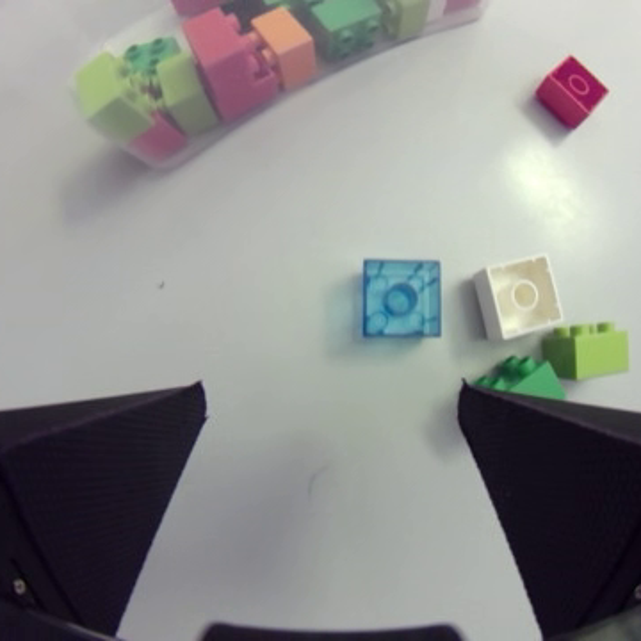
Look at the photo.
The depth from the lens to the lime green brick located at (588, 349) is 5.7 inches.
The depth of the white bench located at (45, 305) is 7.4 inches.
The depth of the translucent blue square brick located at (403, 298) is 6.3 inches.
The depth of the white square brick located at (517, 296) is 6.3 inches.
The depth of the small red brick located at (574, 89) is 6.8 inches.
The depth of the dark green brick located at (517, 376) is 6.0 inches.
